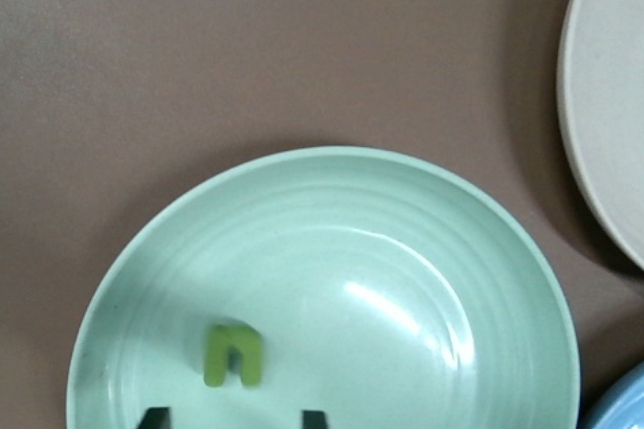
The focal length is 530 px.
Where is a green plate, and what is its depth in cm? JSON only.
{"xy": [407, 311], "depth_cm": 22.1}
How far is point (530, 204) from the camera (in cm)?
22.6
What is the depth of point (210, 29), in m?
0.204
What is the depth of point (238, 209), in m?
0.198
